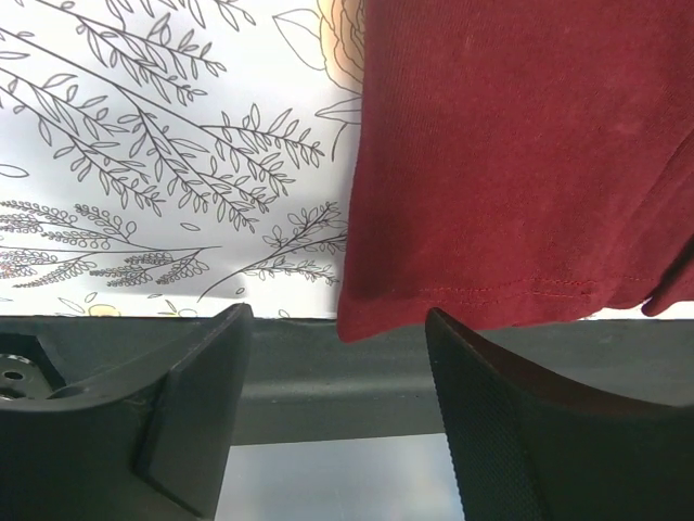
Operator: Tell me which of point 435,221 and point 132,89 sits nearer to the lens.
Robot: That's point 132,89.
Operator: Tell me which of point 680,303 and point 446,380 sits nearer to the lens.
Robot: That's point 446,380.
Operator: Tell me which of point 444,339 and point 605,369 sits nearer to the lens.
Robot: That's point 444,339.
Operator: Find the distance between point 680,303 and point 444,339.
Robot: That's roughly 0.156 metres.
